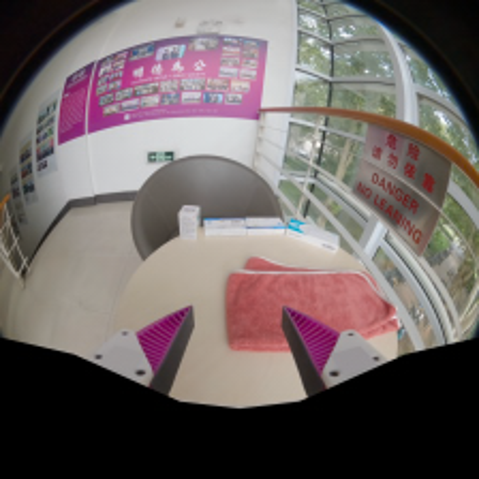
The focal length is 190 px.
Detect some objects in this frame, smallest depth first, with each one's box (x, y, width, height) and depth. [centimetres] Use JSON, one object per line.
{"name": "red towel", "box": [227, 259, 171, 92], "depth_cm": 30.1}
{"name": "small white box", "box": [177, 205, 24, 35], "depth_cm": 41.7}
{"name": "white toothpaste box", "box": [203, 218, 43, 17], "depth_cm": 48.2}
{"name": "white toothpaste box", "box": [287, 220, 53, 32], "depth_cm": 49.0}
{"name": "white toothpaste box", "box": [246, 216, 41, 19], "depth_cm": 50.7}
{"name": "gray chair", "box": [130, 156, 152, 103], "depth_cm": 106.9}
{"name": "green exit sign", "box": [148, 152, 25, 11], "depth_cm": 192.3}

